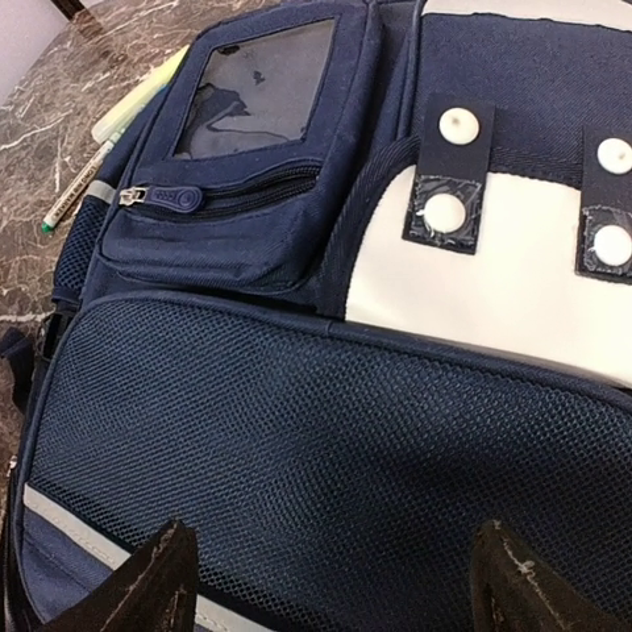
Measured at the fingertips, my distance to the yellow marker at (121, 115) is 14.9 in.
